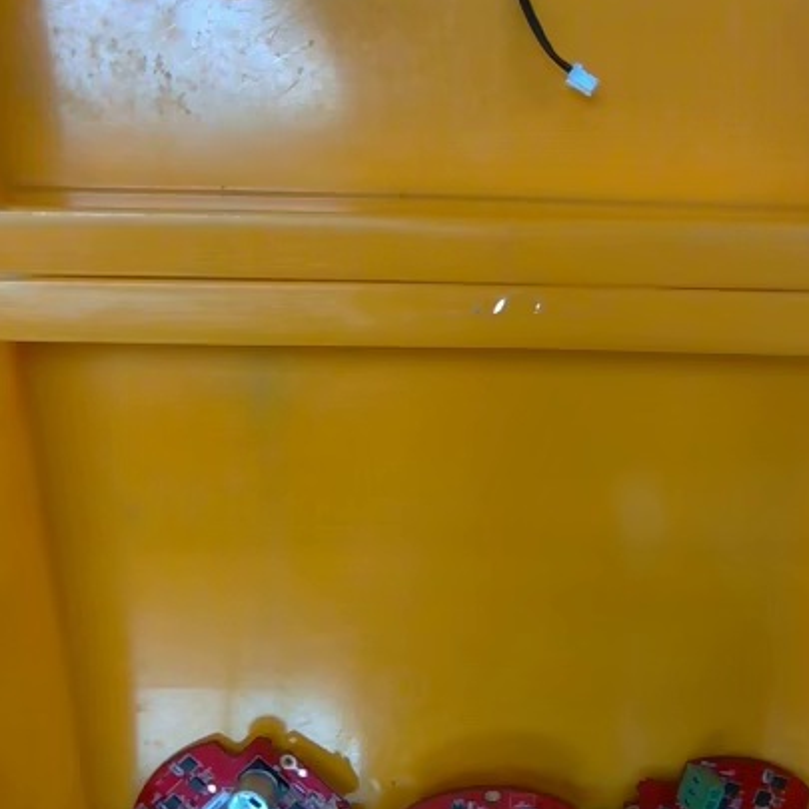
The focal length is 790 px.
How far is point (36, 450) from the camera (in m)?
0.261
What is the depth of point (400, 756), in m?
0.303
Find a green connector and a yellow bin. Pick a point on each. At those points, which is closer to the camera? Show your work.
Green connector: at (700, 792), depth ~ 30.2 cm
Yellow bin: at (352, 366), depth ~ 25.3 cm
Compare the depths: 25.3 < 30.2
Answer: yellow bin
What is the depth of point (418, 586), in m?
0.279
